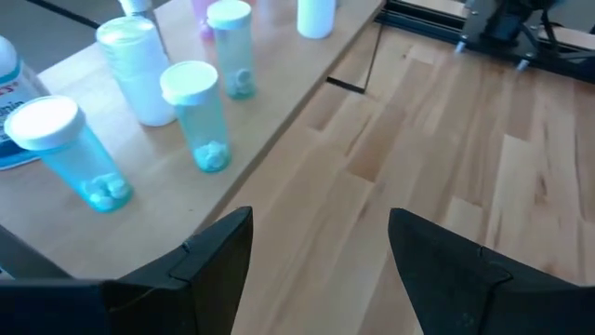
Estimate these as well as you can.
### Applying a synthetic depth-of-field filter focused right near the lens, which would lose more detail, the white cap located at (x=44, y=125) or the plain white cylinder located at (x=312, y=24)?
the plain white cylinder

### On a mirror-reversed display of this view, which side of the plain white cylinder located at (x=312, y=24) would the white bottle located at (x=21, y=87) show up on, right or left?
right

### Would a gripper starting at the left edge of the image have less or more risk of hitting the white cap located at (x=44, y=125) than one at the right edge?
more

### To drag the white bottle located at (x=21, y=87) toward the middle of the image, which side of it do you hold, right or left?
right

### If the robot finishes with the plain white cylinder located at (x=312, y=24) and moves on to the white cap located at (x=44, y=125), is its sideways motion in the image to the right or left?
left

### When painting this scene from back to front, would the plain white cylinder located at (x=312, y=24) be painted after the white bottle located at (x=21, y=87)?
no

